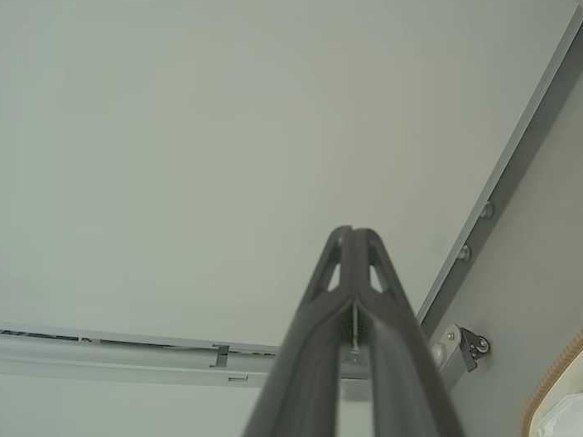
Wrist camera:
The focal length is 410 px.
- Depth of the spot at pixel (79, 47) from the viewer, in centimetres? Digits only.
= 56.0
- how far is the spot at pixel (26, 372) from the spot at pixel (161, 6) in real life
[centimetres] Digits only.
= 63.0
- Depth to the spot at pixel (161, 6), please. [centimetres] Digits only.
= 53.5
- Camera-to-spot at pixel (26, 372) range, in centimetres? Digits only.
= 72.8
